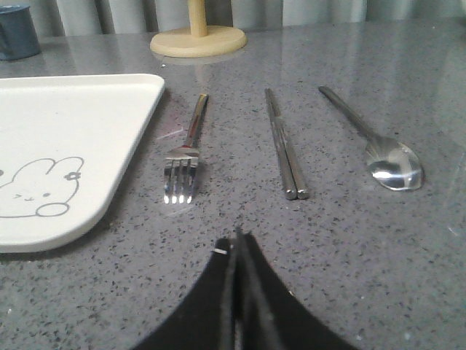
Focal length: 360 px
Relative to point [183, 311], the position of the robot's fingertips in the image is higher.
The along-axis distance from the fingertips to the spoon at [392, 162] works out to 14.5 cm.
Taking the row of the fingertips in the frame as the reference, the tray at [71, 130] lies above it.
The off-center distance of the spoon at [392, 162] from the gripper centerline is 11.1 cm to the right.
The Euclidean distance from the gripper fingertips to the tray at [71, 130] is 26.2 cm.
